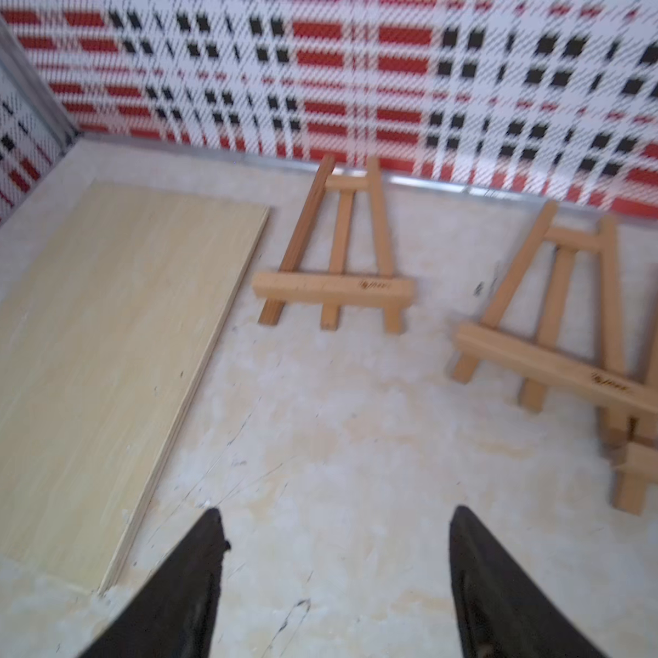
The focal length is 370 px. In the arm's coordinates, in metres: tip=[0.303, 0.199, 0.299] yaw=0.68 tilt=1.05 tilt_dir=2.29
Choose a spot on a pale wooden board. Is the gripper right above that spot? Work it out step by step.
Pale wooden board: at (26, 460)
Spot straight below the gripper: (350, 571)
Offset right in the picture ~ -0.340 m
Offset up in the picture ~ 0.087 m
Picture right, in the arm's axes = (cos(yaw), sin(yaw)) = (cos(0.68), sin(0.68)) = (0.778, 0.629)
Picture up, in the arm's axes = (-sin(yaw), cos(yaw)) = (-0.629, 0.778)
Move = offset right * picture right + offset up * picture up = -0.340 * (0.778, 0.629) + 0.087 * (-0.629, 0.778) = (-0.319, -0.146) m
New position = tip + move = (0.303, 0.199) + (-0.319, -0.146) = (-0.016, 0.053) m
Length of the move = sqrt((-0.319)**2 + (-0.146)**2) = 0.351 m
Lined up (within 0.02 m)? 0.351 >= 0.02, so no
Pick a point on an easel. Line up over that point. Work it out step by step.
Easel: at (333, 289)
Spot straight below the gripper: (350, 571)
Offset right in the picture ~ -0.014 m
Offset up in the picture ~ 0.257 m
Picture right, in the arm's axes = (cos(yaw), sin(yaw)) = (cos(0.68), sin(0.68)) = (0.778, 0.629)
Picture up, in the arm's axes = (-sin(yaw), cos(yaw)) = (-0.629, 0.778)
Move = offset right * picture right + offset up * picture up = -0.014 * (0.778, 0.629) + 0.257 * (-0.629, 0.778) = (-0.173, 0.191) m
New position = tip + move = (0.303, 0.199) + (-0.173, 0.191) = (0.130, 0.390) m
Length of the move = sqrt((-0.173)**2 + 0.191**2) = 0.258 m
Lined up before the move (within 0.02 m)? 0.258 >= 0.02, so no
